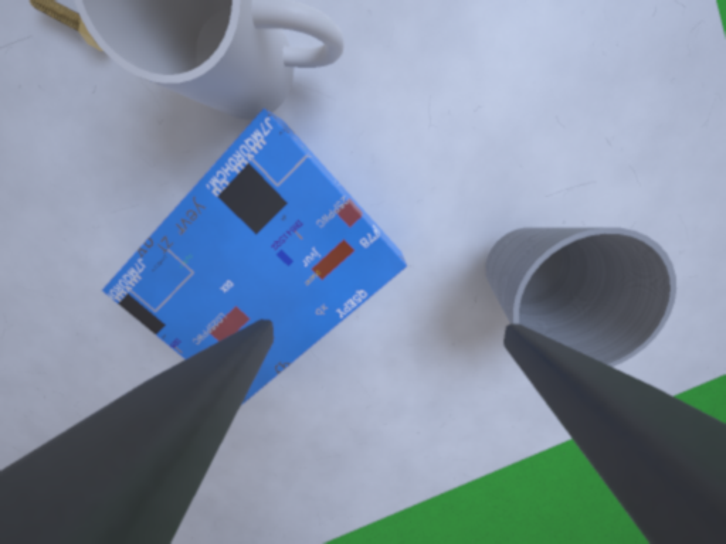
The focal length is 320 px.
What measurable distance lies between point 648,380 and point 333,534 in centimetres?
33.8

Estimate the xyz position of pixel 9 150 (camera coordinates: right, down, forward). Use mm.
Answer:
(-253, -87, 226)

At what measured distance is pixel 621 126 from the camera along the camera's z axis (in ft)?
0.700

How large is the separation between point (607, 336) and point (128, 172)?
0.338 m

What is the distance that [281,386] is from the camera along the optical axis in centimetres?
28.0

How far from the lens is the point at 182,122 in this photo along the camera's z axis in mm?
218

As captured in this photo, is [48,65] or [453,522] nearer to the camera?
[48,65]

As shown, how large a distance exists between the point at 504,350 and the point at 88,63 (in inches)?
14.45

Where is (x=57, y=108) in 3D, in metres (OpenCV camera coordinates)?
(-0.210, -0.113, 0.217)

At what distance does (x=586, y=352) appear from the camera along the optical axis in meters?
0.189

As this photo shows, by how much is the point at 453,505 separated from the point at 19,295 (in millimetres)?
1883

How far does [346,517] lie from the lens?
326 millimetres

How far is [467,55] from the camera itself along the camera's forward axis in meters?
0.203

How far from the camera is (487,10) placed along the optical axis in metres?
0.196

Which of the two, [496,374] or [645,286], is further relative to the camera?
[496,374]

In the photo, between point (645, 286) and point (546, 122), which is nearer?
point (645, 286)

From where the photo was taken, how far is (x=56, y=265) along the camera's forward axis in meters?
0.251
